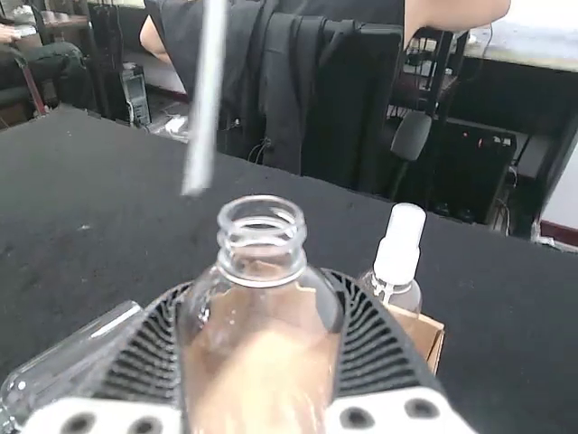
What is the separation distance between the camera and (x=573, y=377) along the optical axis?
0.291m

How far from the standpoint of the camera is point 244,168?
0.501m

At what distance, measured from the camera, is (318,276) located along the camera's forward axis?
11.2cm

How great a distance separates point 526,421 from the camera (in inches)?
10.40

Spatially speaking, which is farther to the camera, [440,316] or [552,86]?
[552,86]

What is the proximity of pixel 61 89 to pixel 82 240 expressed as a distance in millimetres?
1370

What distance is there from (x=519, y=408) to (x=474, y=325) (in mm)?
69

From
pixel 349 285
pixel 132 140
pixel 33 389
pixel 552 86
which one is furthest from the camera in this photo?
pixel 552 86

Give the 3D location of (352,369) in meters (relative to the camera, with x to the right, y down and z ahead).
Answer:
(0.015, 0.033, 0.088)

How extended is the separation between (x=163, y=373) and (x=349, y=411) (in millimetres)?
40

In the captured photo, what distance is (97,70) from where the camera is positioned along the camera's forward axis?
5.389ft

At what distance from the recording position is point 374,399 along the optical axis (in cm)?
7.8

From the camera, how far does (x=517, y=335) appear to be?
32.1 centimetres

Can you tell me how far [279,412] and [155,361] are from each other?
31 millimetres

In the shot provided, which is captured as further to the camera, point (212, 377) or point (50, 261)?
point (50, 261)

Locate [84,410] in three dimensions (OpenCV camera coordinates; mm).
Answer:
(-36, 36, 75)

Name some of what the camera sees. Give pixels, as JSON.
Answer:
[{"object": "clear bottle", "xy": [260, 245]}]

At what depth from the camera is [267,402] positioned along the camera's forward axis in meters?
0.098
